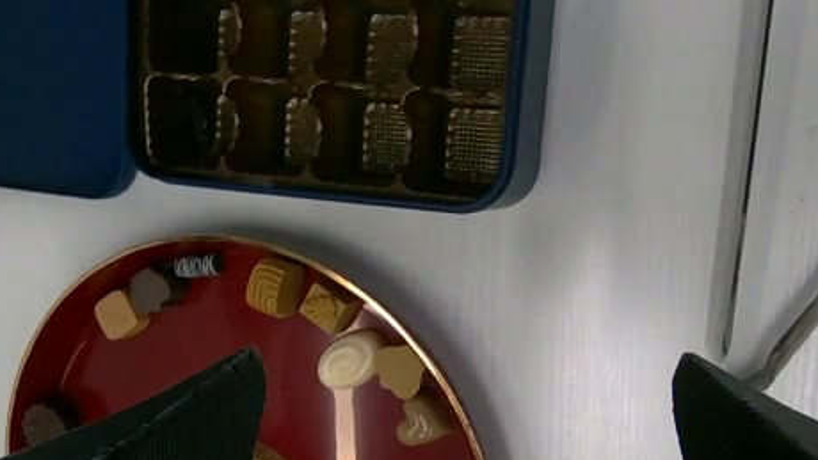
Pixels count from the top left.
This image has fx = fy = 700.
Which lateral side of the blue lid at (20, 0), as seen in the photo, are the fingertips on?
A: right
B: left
A
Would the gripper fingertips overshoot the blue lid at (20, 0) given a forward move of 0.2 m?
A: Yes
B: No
B
